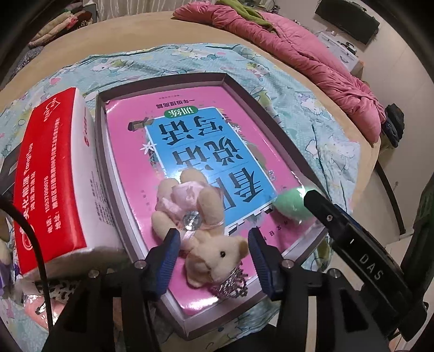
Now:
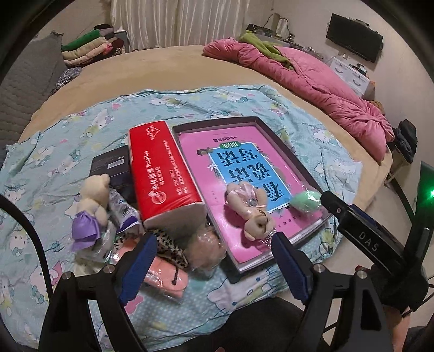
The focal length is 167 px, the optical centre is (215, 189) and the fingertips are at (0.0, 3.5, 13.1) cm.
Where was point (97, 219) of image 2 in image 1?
out of view
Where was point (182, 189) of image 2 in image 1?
[53, 219]
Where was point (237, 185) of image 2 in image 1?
[174, 185]
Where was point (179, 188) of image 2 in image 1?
[50, 218]
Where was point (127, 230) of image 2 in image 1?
[16, 284]
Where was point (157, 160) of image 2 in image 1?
[37, 160]
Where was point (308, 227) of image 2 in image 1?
[300, 243]
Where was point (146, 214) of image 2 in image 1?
[21, 265]
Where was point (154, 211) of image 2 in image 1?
[27, 264]
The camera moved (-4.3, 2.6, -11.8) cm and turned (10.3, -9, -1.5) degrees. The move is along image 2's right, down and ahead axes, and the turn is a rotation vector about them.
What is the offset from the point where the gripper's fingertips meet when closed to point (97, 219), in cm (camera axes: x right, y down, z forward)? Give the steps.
In image 1: out of view, so can't triangulate
Depth ≈ 16.6 cm
Right of the camera ≈ -14.5 cm
Down from the camera ≈ 3.7 cm
Offset = (right, down, depth) - fingertips = (-14.5, 3.7, 16.6) - (0.0, 3.5, 13.1) = (-14.5, 0.2, 3.5) cm
Is that point where the fingertips would close? no
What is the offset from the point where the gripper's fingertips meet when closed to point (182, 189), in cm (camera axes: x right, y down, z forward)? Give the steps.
In image 1: (53, 219)
Lens distortion: too large to triangulate
Depth ≈ 18.5 cm
Right of the camera = (x - centre x) · depth / focal length = (182 - 215) · 18.5 / 167 = -3.7 cm
Down from the camera = (y - centre y) · depth / focal length = (189 - 189) · 18.5 / 167 = 0.0 cm
Offset = (right, down, depth) - fingertips = (-3.7, 0.0, 18.5) - (0.0, 3.5, 13.1) = (-3.7, -3.5, 5.4) cm
Is that point where the fingertips would close? no
